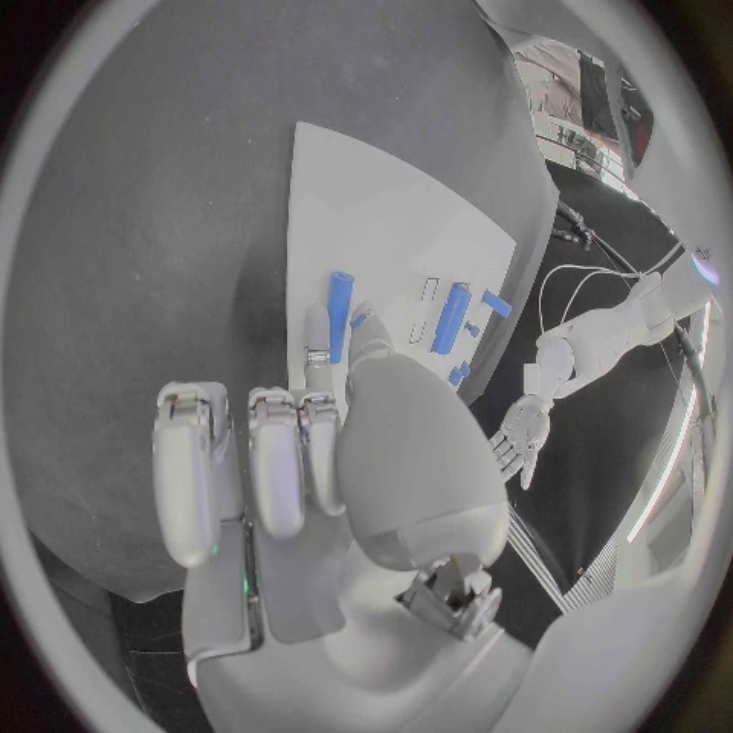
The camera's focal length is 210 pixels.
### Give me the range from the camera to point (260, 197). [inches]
Its depth is about 3.3 in.

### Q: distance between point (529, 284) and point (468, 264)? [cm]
They're about 54.2 cm apart.

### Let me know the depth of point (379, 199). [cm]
The depth is 11.9 cm.

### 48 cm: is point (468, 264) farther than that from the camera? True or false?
false

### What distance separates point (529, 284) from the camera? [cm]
About 52.6 cm from the camera.

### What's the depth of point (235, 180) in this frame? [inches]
It's about 2.9 in away.

